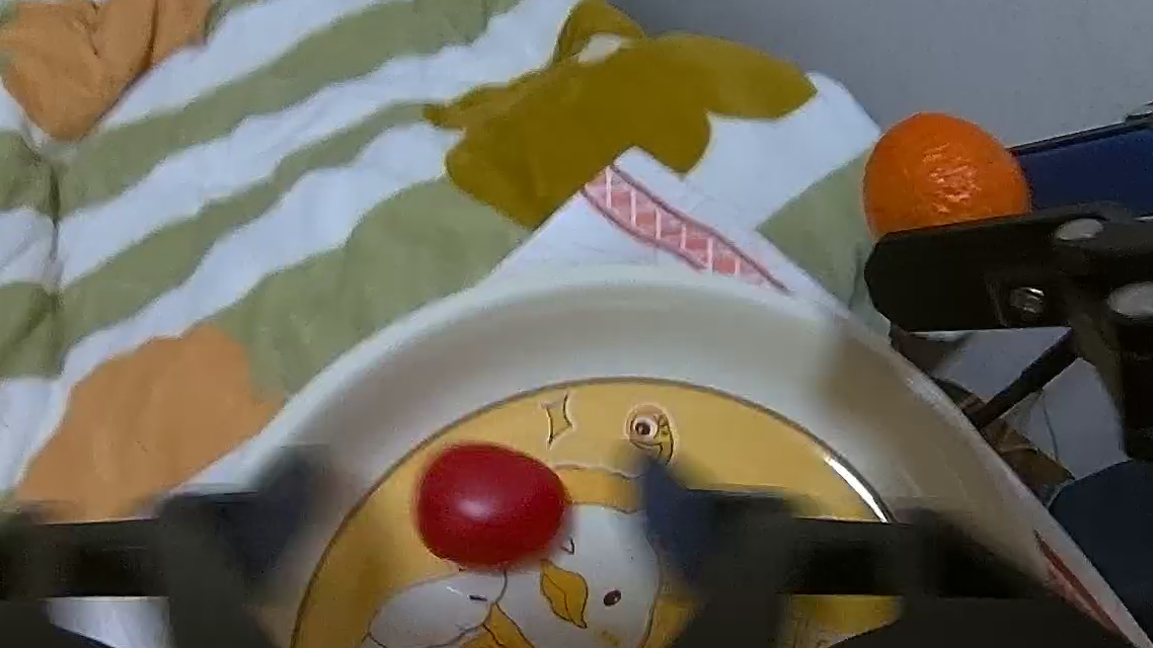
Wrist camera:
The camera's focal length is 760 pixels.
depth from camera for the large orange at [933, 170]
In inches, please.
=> approximately 4.7 inches
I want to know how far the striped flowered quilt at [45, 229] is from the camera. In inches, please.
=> approximately 19.5 inches
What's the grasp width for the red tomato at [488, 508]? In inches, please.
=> approximately 1.3 inches
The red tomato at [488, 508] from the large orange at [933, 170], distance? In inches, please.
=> approximately 4.5 inches
